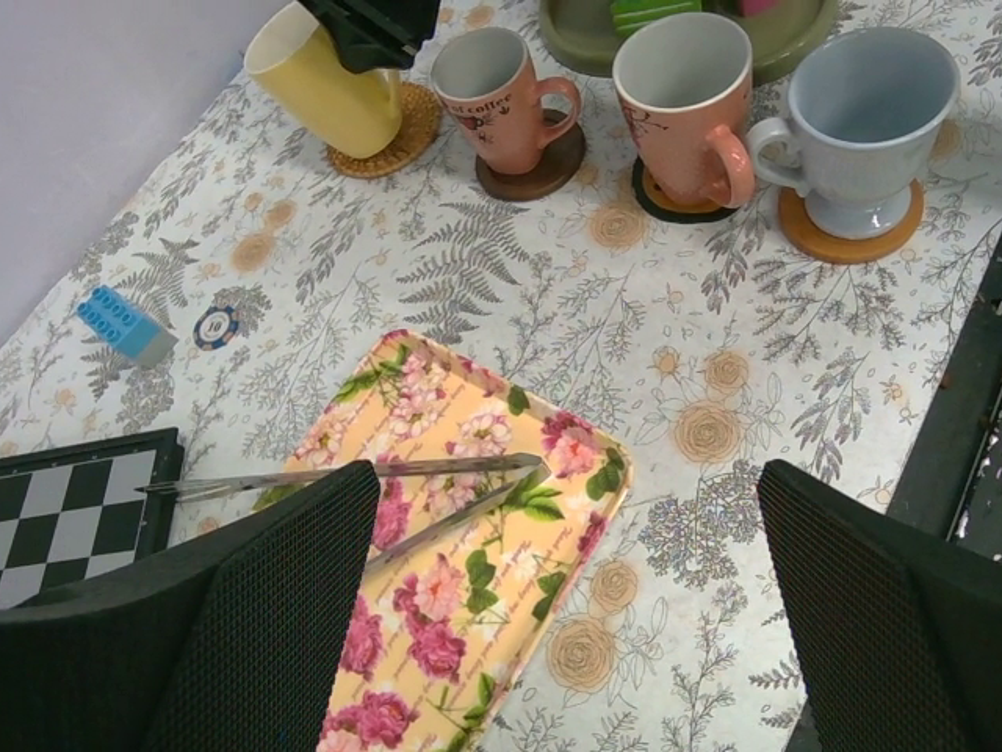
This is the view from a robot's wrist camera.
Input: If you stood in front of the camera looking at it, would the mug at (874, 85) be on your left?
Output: yes
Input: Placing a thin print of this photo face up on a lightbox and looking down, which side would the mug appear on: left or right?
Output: right
